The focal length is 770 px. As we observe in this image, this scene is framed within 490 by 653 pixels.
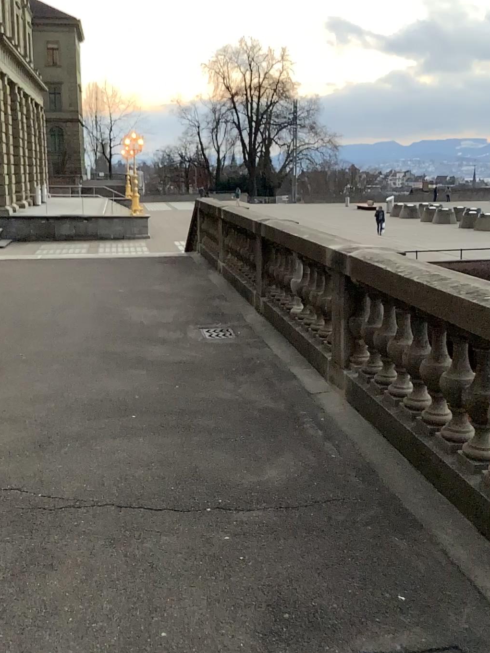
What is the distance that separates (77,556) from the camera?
10.5ft

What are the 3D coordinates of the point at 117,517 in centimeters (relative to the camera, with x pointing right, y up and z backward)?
(-59, -87, -356)

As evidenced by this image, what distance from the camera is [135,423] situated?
15.9ft

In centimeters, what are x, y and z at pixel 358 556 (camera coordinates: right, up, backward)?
(48, -98, -333)

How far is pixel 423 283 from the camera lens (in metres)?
3.99

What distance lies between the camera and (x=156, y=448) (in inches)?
175

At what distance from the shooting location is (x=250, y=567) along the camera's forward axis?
3190mm

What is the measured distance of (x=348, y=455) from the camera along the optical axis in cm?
447

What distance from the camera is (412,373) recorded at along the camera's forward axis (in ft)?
15.1

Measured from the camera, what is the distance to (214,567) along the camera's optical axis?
317 centimetres

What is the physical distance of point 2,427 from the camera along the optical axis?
4679mm

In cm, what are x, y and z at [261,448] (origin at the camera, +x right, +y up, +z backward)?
(10, -71, -452)
